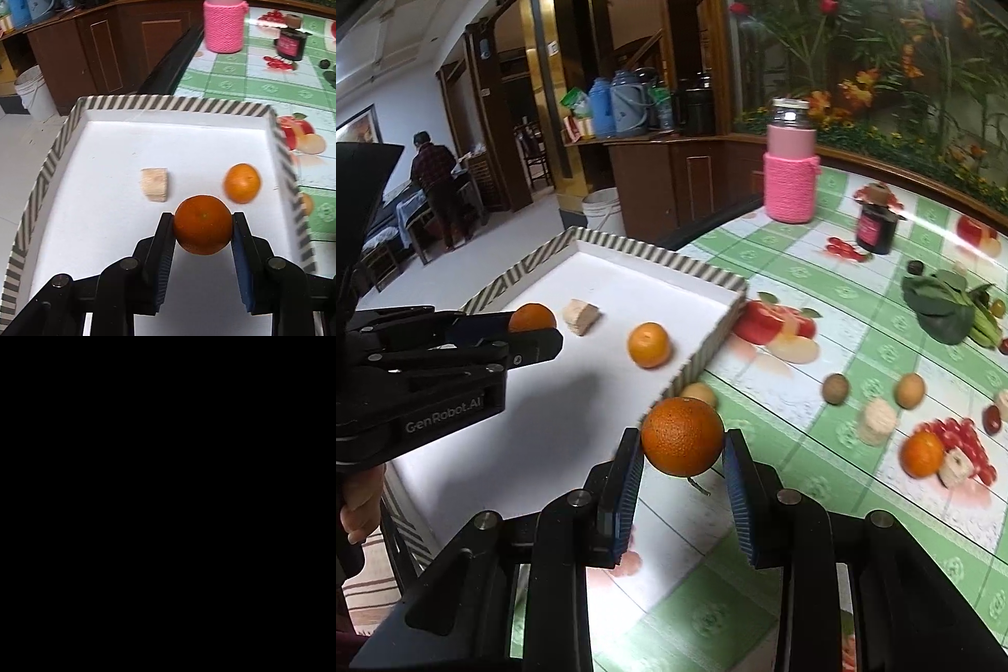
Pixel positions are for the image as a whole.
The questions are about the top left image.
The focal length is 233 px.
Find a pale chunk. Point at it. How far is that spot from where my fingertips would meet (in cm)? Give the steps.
Where the fingertips would meet: pixel (201, 219), depth ≈ 13.1 cm
Pale chunk: pixel (155, 184), depth ≈ 18.7 cm
Forward = object depth - fingertip depth = 18.7 - 13.1 = 5.6 cm
Right of the fingertips ≈ -3.8 cm
Down from the fingertips ≈ -1.4 cm
Straight-line distance = √(forward² + right² + down²) = √(5.6² + (-3.8)² + (-1.4)²) = 6.9 cm
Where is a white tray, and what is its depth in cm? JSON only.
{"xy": [175, 108], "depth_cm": 25.2}
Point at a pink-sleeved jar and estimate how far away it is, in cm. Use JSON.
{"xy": [224, 14], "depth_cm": 35.1}
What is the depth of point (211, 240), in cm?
10.4
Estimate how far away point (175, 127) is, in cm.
26.1
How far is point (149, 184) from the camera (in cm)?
18.7
